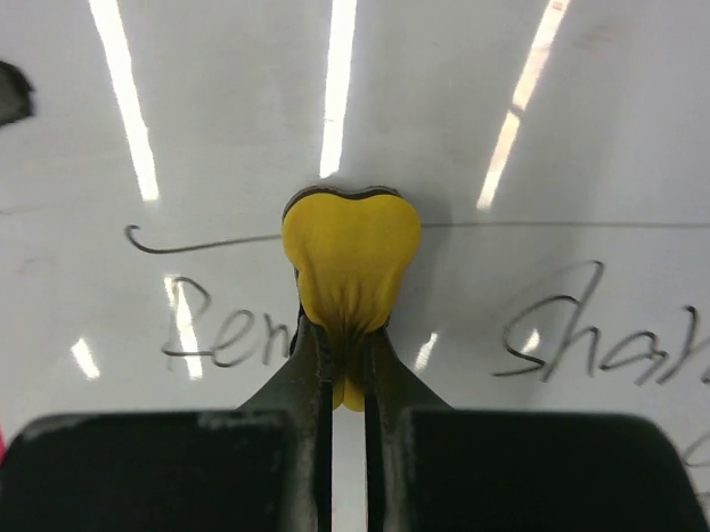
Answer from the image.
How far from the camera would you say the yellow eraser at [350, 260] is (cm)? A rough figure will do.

~12 centimeters.

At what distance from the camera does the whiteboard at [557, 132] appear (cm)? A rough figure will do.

~13 centimeters.

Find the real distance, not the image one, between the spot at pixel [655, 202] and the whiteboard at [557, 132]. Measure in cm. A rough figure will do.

~4 centimeters.

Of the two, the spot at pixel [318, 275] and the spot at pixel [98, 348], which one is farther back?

The spot at pixel [98, 348].

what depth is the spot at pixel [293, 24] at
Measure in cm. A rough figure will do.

~11 centimeters.

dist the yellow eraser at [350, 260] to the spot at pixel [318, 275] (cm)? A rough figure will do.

~1 centimeter.

